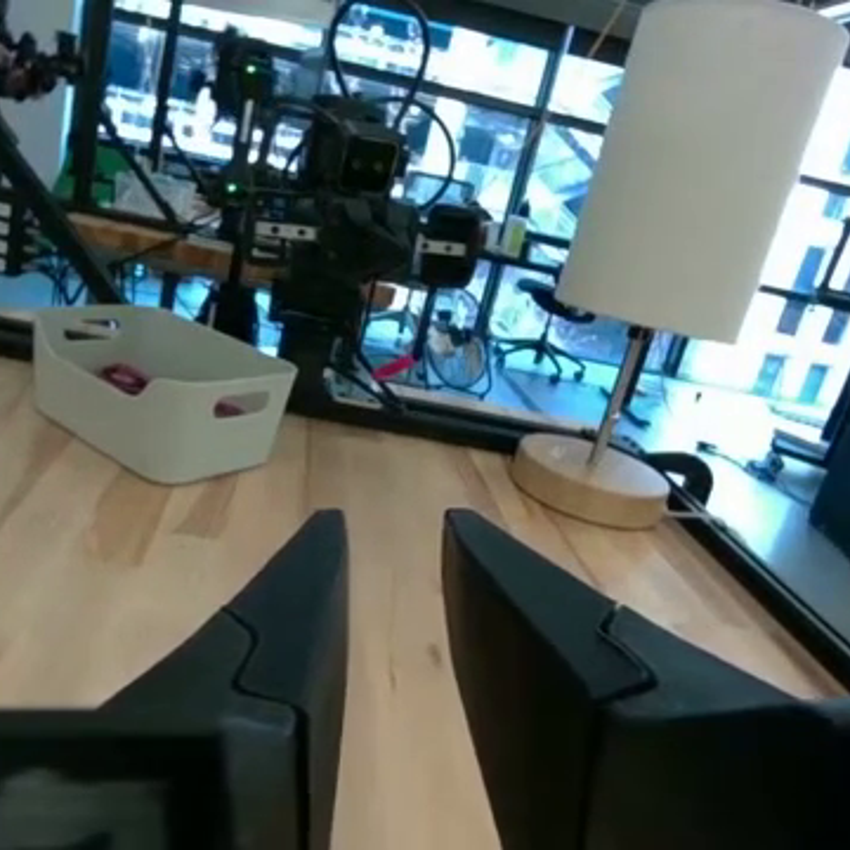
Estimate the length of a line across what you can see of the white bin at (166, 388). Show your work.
Physical size ≈ 20.3 cm
Edges: (33, 345), (272, 441)
Apparent size = sqrt((272 - 33)^2 + (441 - 345)^2) = 258 px
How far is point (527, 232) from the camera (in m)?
4.243
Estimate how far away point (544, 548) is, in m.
0.590
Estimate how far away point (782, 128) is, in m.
0.560
